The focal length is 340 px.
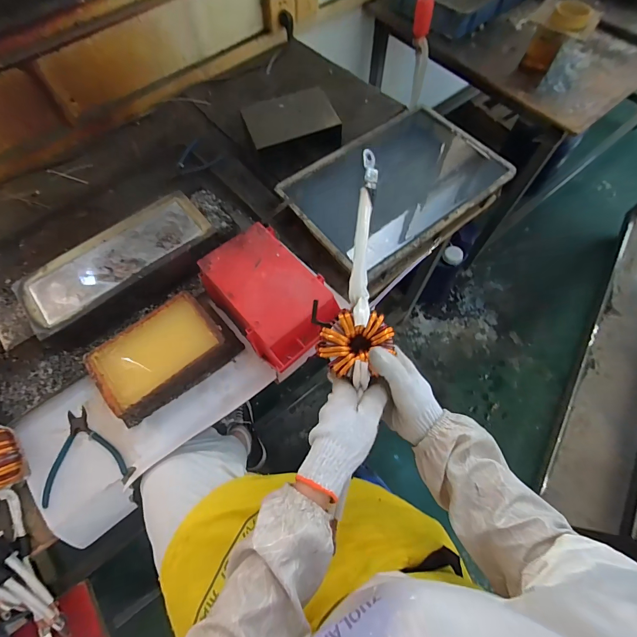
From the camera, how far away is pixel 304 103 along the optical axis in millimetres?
820

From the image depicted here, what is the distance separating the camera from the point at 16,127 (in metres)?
0.813

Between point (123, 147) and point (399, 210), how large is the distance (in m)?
0.748

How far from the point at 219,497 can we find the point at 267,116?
78.6cm

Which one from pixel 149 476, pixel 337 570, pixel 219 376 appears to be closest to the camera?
pixel 337 570

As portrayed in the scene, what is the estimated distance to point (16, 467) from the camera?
21.26 inches

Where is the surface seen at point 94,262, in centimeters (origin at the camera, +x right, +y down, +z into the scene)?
(-40.8, -10.1, 62.5)

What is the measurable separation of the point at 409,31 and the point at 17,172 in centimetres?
126.8

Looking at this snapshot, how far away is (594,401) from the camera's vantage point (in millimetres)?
1253

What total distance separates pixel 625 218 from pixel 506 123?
0.840 m

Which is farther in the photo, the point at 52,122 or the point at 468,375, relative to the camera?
the point at 468,375

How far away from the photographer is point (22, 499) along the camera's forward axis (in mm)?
550

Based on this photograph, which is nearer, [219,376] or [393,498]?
[393,498]

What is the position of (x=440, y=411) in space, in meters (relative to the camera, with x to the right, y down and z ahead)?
(0.144, 0.110, 0.406)

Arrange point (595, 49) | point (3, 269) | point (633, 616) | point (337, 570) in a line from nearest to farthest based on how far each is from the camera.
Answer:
point (633, 616), point (337, 570), point (3, 269), point (595, 49)

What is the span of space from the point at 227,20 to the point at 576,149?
68.95 inches

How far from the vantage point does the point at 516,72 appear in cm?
109.1

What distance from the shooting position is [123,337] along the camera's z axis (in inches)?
22.93

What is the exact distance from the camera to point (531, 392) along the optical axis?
1404mm

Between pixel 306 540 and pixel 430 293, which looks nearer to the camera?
pixel 306 540

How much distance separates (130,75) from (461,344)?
148.3 centimetres

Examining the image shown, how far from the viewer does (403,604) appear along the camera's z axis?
0.267 m

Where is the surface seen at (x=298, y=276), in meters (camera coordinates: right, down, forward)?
(-0.033, -0.071, 0.571)
